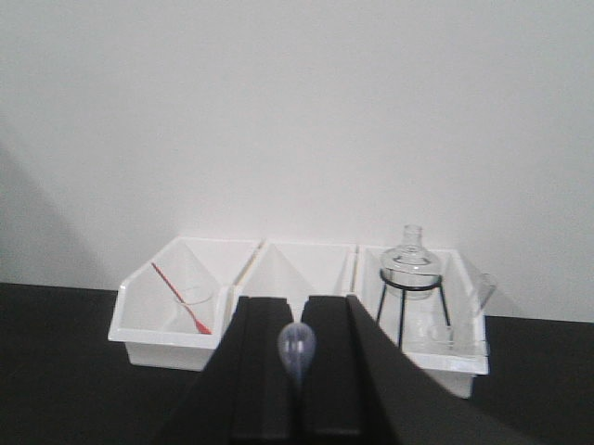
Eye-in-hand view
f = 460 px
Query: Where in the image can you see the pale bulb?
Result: <297, 349>
